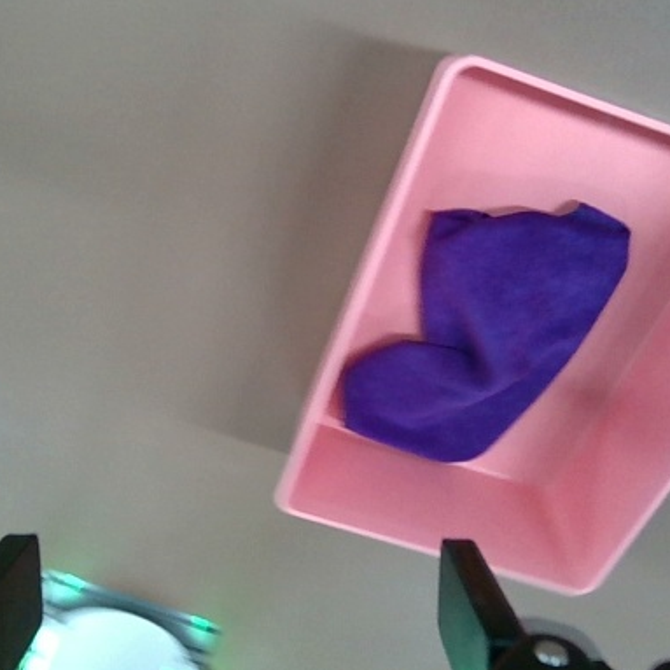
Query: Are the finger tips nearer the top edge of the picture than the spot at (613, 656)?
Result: Yes.
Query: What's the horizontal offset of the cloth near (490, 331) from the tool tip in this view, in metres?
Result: Around 0.150 metres to the right.
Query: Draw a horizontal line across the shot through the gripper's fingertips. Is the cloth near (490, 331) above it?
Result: Yes.
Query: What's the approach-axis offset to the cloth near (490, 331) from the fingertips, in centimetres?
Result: 30.6 centimetres.
